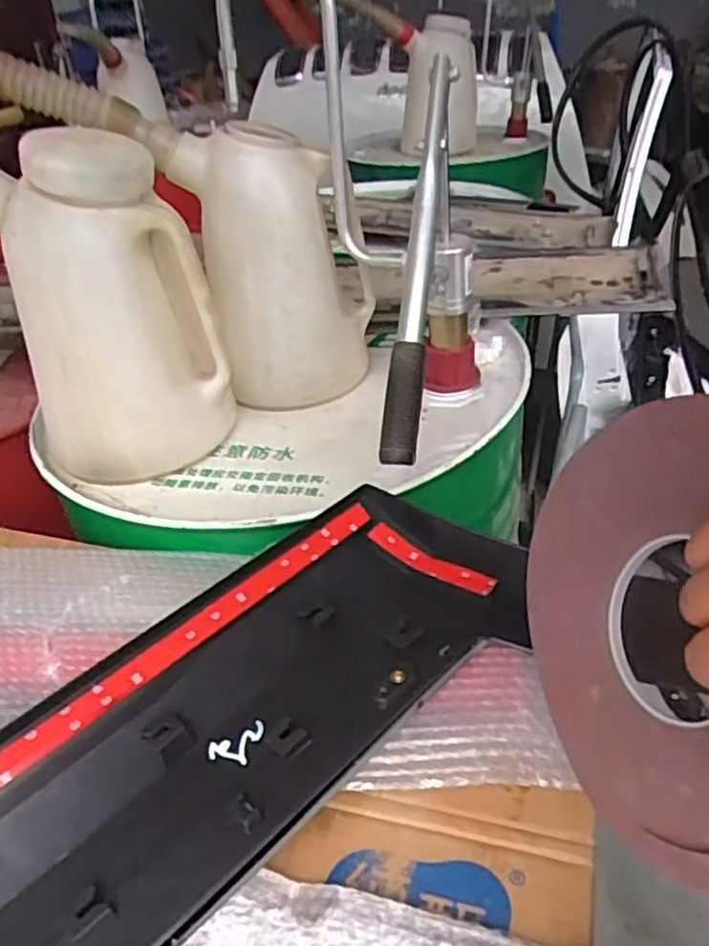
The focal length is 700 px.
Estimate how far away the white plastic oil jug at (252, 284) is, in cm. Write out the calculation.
Opposite edges: (228, 120), (324, 402)
Actual size ≈ 31.5 cm
Size in the image = √((324 - 228)² + (402 - 120)²) = 298 px
Depth = focal length · actual size / size in the image = 700 · 31.5 / 298 = 74.0 cm
